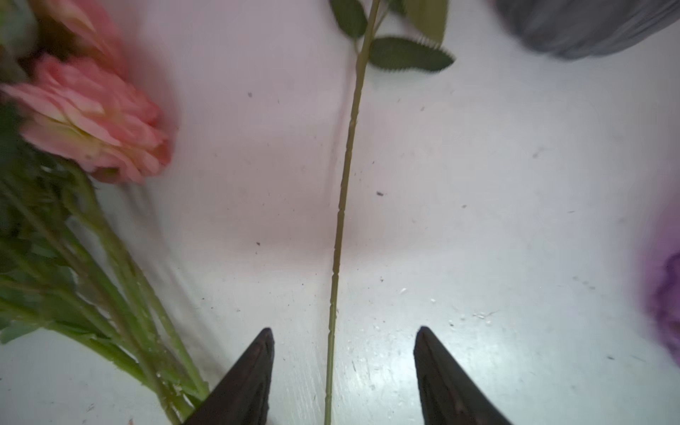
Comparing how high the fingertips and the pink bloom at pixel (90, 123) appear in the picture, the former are lower.
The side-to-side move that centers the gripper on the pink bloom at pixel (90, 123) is 13 cm to the left.
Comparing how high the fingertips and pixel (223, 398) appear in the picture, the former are higher.
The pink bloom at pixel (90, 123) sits 13 cm from the camera.
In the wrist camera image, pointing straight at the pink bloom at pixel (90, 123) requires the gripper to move up.
